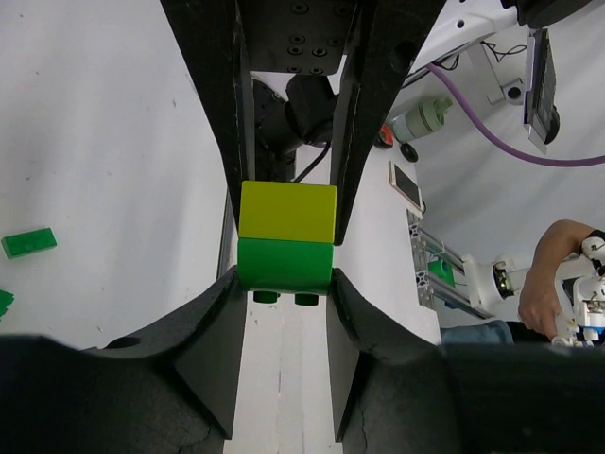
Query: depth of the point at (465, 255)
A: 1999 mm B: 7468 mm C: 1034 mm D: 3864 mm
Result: C
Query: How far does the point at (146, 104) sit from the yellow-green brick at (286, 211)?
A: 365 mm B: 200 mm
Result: A
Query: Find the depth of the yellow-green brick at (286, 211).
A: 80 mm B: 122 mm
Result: B
